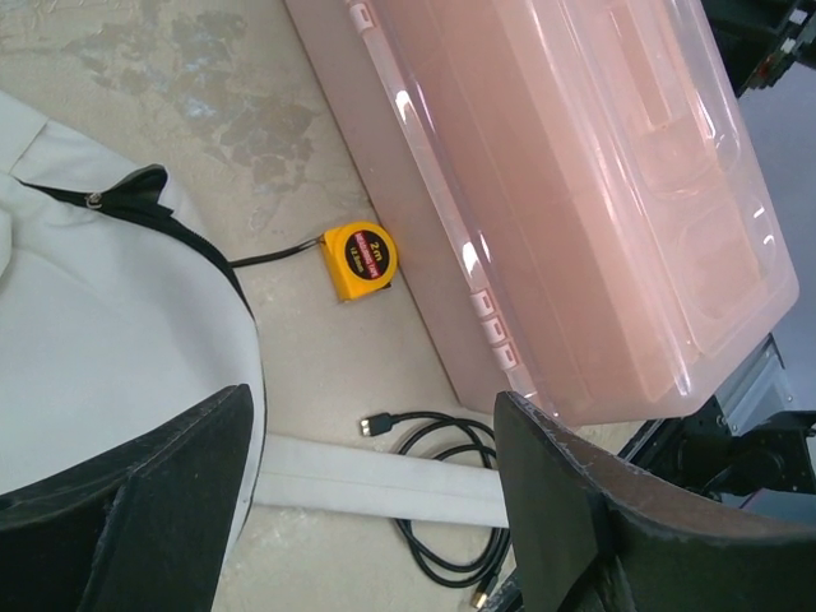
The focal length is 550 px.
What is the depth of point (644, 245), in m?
0.305
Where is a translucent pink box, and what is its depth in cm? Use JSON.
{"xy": [580, 191], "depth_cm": 30.0}
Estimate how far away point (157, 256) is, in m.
0.302
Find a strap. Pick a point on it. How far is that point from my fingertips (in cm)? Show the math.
Where the fingertips would meet: pixel (372, 399), depth: about 14.8 cm
Strap: pixel (362, 476), depth: about 41.4 cm
Ahead = object depth - fingertip depth = 41.4 - 14.8 = 26.6 cm
Right of the fingertips: about -2.1 cm
Down from the fingertips: about 10.2 cm
Straight-line distance = sqrt(ahead^2 + right^2 + down^2) = sqrt(26.6^2 + (-2.1)^2 + 10.2^2) = 28.6 cm
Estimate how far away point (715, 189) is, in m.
0.350
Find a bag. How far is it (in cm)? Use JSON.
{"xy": [5, 332], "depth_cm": 28.7}
